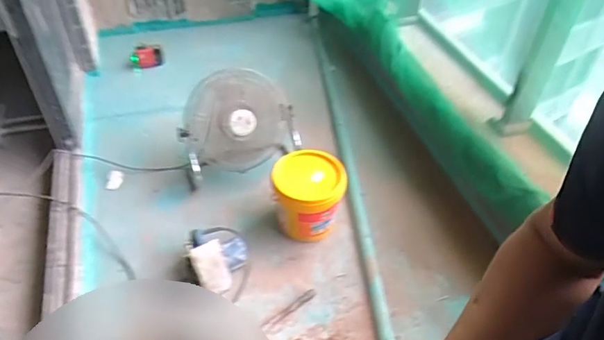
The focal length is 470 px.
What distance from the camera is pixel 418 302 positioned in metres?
1.566

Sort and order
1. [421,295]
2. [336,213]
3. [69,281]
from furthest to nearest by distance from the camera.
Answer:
1. [336,213]
2. [421,295]
3. [69,281]

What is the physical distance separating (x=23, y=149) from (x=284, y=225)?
1.088 metres

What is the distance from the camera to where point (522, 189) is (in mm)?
1631

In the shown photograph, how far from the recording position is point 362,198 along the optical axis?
183.7 cm

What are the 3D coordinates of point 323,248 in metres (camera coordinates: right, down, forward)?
(0.078, 0.281, 1.679)

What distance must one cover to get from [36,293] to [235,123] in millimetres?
845

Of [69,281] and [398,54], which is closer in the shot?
[69,281]

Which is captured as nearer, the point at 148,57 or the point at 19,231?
the point at 19,231

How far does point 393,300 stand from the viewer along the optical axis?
155.6cm

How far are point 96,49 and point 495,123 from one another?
1.844m

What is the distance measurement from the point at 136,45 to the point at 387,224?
156.5 centimetres

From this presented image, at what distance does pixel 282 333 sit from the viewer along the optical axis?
4.751 ft

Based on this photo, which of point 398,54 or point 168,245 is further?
point 398,54

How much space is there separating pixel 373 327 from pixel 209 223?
75.1cm

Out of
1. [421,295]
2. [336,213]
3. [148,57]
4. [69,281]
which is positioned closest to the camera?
[69,281]

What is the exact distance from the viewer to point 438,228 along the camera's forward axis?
6.056ft

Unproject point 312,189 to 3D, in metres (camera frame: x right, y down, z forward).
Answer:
(0.036, 0.063, 1.560)

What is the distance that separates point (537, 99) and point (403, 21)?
1.022 meters

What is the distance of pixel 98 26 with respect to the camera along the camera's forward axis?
2335 mm

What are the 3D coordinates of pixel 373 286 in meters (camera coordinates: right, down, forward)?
(0.242, 0.395, 1.601)

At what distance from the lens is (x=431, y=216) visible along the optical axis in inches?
73.87

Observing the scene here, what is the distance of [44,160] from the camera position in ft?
6.070
